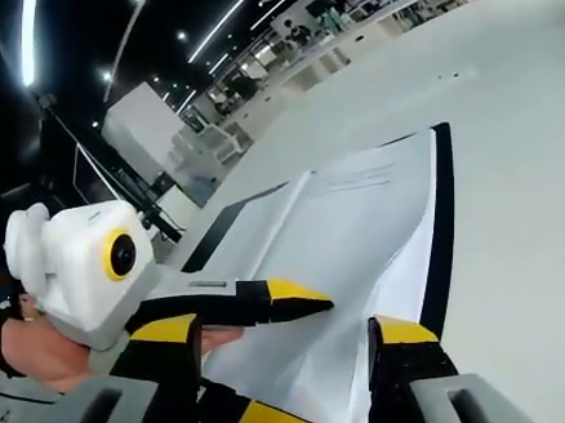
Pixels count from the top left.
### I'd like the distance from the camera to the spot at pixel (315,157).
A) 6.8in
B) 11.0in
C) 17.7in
C

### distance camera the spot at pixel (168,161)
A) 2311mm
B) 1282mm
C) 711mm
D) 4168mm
D

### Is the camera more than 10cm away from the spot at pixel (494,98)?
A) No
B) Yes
B

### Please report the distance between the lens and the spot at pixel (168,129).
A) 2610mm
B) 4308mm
B

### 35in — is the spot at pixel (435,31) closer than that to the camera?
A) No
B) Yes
B

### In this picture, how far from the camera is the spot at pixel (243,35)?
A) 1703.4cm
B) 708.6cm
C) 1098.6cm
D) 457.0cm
D

